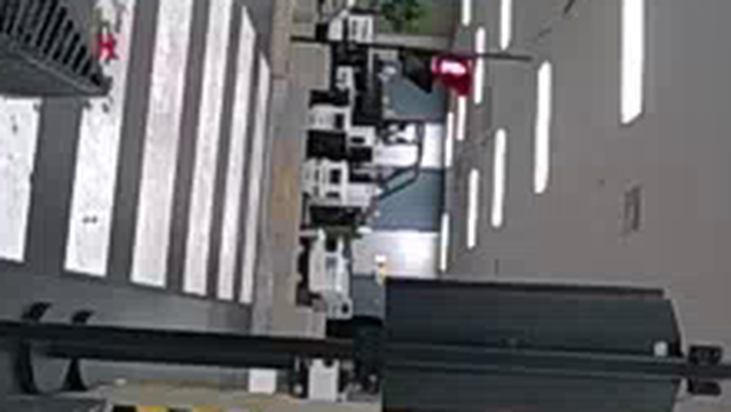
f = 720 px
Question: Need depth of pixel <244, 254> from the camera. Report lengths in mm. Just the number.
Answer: 6162

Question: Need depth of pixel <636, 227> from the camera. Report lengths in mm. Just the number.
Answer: 4414

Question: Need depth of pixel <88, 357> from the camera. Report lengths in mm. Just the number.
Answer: 2441

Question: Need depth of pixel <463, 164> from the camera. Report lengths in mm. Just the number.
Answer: 8110

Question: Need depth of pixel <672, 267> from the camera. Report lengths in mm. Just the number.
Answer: 3832

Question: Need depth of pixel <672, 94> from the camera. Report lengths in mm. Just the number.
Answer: 4032

